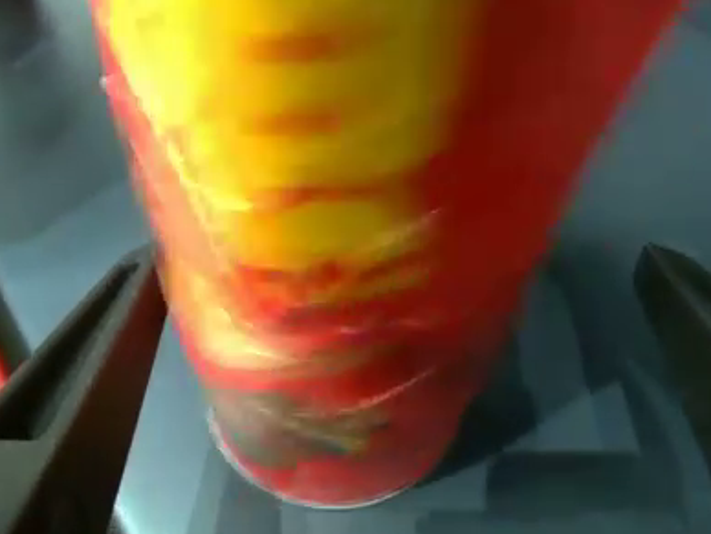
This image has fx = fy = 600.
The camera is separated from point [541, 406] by 18.2 cm.
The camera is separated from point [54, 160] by 22.6 cm.
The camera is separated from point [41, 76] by 24.8 cm.
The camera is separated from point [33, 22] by 26.3 cm.
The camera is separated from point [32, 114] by 23.7 cm.
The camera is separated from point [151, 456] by 17.2 cm.
